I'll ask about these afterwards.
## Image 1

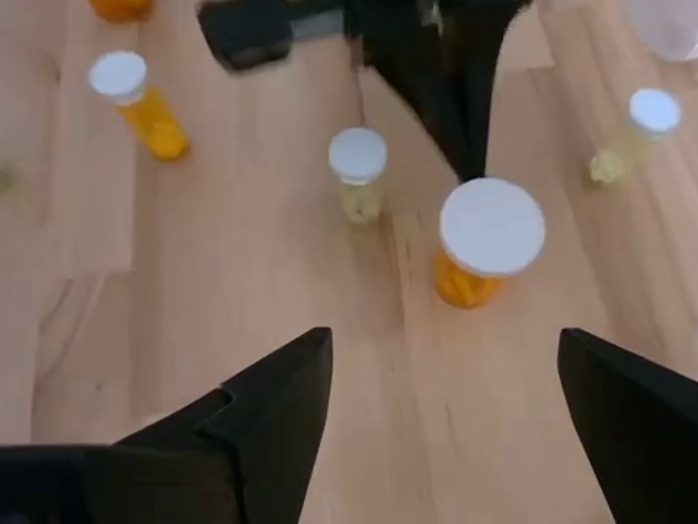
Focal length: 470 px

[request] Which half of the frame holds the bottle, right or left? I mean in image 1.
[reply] left
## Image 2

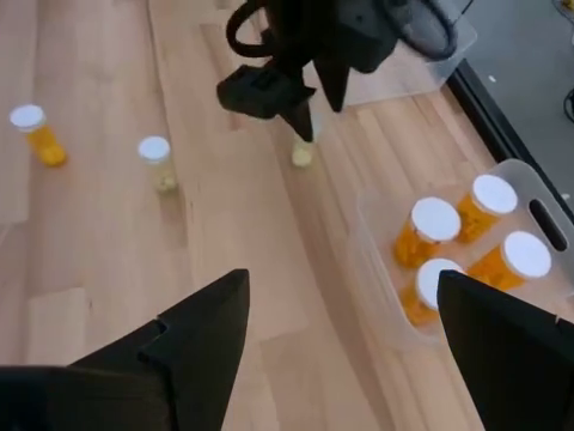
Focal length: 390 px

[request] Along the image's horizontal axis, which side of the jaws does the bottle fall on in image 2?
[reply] left
